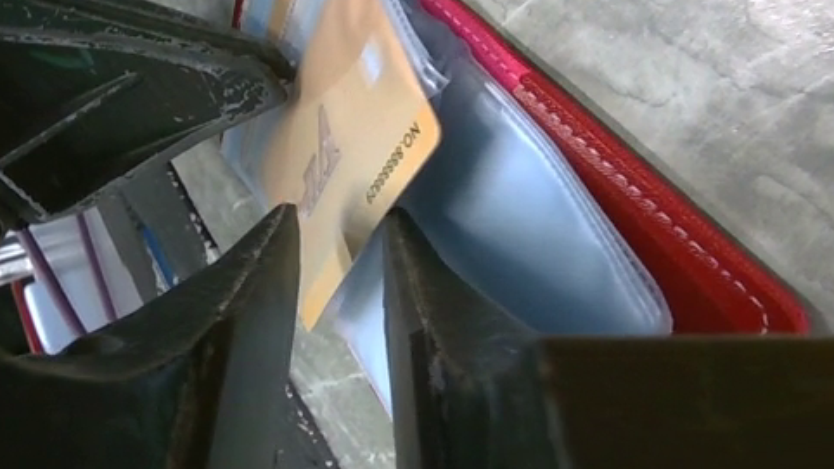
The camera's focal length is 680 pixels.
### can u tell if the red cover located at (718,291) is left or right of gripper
right

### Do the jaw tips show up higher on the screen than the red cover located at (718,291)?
yes

